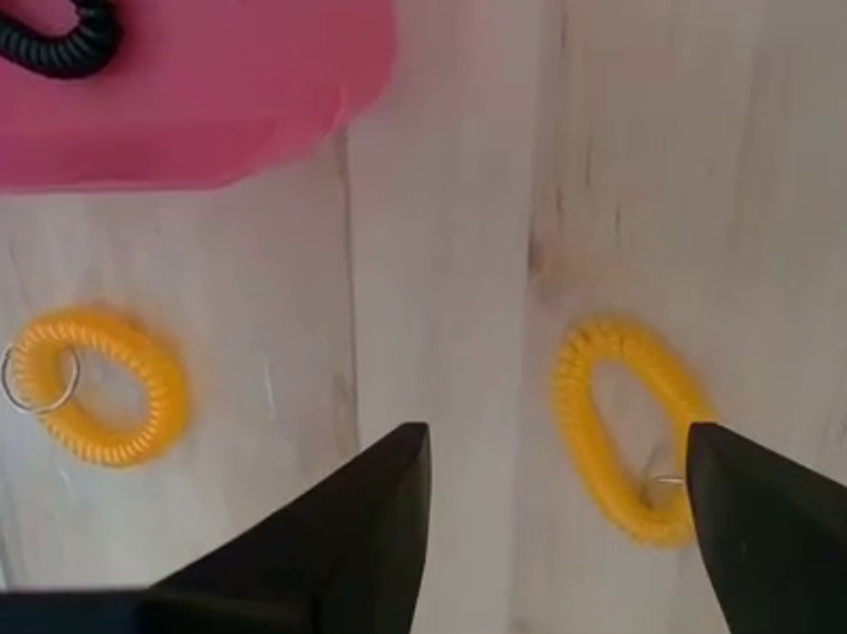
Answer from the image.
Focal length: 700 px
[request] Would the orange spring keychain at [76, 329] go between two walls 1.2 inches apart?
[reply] no
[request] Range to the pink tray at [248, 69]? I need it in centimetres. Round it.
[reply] Close to 17 centimetres.
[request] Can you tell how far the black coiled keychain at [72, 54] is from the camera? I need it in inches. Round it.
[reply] I'd estimate 7 inches.
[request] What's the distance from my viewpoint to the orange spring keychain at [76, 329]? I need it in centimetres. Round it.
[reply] Roughly 20 centimetres.
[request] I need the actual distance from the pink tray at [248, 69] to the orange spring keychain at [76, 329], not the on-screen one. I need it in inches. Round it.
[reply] About 4 inches.
